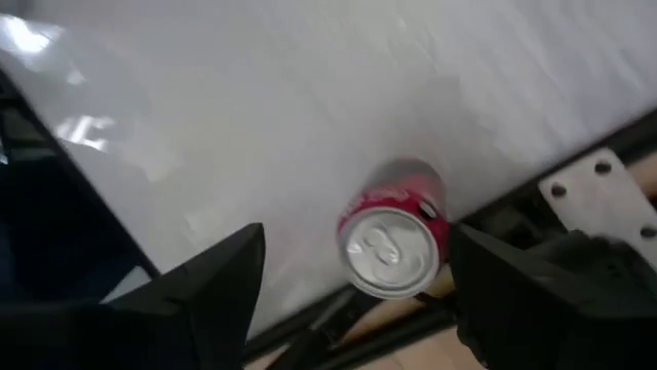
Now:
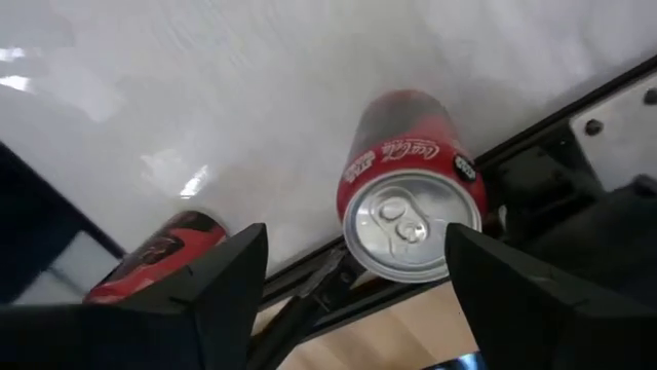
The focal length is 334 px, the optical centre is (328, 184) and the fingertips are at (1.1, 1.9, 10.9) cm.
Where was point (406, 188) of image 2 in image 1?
[383, 222]
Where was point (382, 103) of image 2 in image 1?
[385, 164]
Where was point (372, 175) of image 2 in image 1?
[359, 211]
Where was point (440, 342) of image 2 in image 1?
out of view
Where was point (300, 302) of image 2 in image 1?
[308, 335]
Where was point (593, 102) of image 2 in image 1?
[555, 170]
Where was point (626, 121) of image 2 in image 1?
[584, 187]
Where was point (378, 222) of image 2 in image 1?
[363, 248]
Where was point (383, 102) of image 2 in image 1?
[386, 164]
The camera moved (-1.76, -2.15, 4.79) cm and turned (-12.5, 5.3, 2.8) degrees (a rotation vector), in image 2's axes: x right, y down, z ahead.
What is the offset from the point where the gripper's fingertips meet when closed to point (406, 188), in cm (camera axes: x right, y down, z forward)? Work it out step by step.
Same point in image 1: (383, 222)
Lens distortion: small
With the camera's turn undone = (383, 222) rotated by (12.5, -5.3, -2.8) degrees = (352, 147)
Shift in x = 352 - 406 = -54 px
Pixels from centre = 352 - 328 = 24 px
Depth = (focal length * move right - pixels from centre * move ahead) / shift = (334 * (-1.76) - 24 * 4.79) / (-54) = (-587.84 - 114.96) / (-54) = -702.8 / (-54) = 13.0 cm
Right of the camera = (x - centre x) * depth / focal length = (406 - 328) * 13.0 / 334 = 3.0 cm
Down from the camera = (y - centre y) * depth / focal length = (188 - 184) * 13.0 / 334 = 0.2 cm
From the fingertips = (right, down, depth) - fingertips = (3.0, 0.2, 13.0) - (1.1, 1.9, 10.9) = (1.9, -1.7, 2.1) cm
Would the fingertips close on that exact spot? no
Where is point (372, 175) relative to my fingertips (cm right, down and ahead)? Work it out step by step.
Same point in image 1: (359, 211)
Lens distortion: small
With the camera's turn undone = (359, 211) rotated by (12.5, -5.3, -2.8) degrees = (327, 137)
Shift in x = 327 - 372 = -45 px
Pixels from centre = 327 - 328 = -1 px
Depth = (focal length * move right - pixels from centre * move ahead) / shift = (334 * (-1.76) - (-1) * 4.79) / (-45) = (-587.84 - (-4.79)) / (-45) = -583.05 / (-45) = 13.0 cm
Right of the camera = (x - centre x) * depth / focal length = (372 - 328) * 13.0 / 334 = 1.7 cm
Down from the camera = (y - centre y) * depth / focal length = (175 - 184) * 13.0 / 334 = -0.4 cm
From the fingertips = (right, down, depth) - fingertips = (1.7, -0.4, 13.0) - (1.1, 1.9, 10.9) = (0.6, -2.3, 2.1) cm
Would the fingertips close on that exact spot? no
